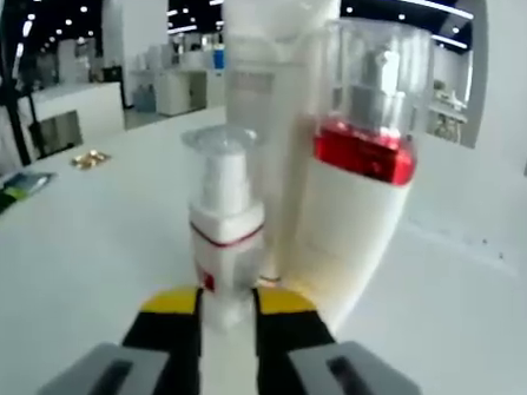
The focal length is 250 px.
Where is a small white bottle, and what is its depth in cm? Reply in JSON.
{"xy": [226, 216], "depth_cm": 9.6}
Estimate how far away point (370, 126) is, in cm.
6.9
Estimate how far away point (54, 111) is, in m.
1.378
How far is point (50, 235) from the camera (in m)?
0.203
